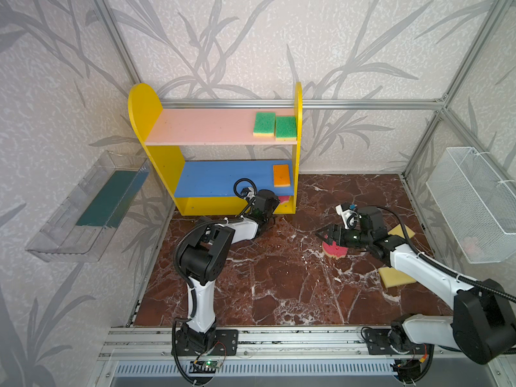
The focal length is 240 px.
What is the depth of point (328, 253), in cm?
93.5
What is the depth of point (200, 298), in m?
0.57
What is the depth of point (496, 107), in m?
0.76
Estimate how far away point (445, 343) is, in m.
0.52
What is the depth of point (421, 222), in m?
1.08
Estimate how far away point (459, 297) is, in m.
0.43
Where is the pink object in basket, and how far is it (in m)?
(471, 248), 0.744 m
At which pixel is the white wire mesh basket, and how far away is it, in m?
(494, 227), 0.624 m
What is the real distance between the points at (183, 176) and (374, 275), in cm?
88.2
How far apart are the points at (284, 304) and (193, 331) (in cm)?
31.0
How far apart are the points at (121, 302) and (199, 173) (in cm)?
54.7
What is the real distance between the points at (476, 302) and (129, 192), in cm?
84.9
